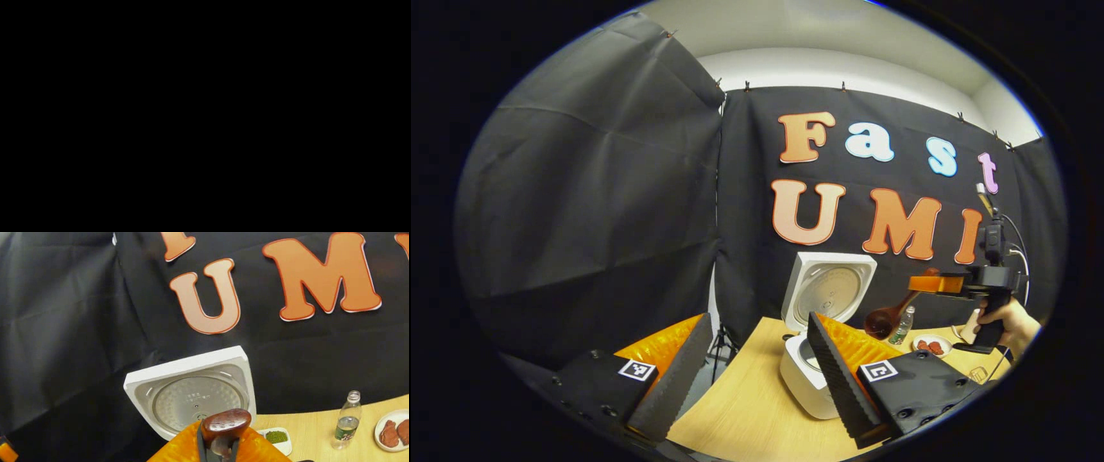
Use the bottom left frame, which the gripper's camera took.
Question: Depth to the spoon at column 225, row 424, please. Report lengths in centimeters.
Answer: 11.0 centimeters

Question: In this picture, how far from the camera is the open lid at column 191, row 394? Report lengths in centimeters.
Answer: 32.5 centimeters

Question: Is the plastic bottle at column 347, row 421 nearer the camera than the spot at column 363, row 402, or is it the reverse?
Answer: The plastic bottle at column 347, row 421

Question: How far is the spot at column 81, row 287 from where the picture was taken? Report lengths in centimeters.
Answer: 65.3 centimeters

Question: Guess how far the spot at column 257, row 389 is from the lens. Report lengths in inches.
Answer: 28.5 inches

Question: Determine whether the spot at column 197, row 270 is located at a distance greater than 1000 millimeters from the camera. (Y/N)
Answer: N

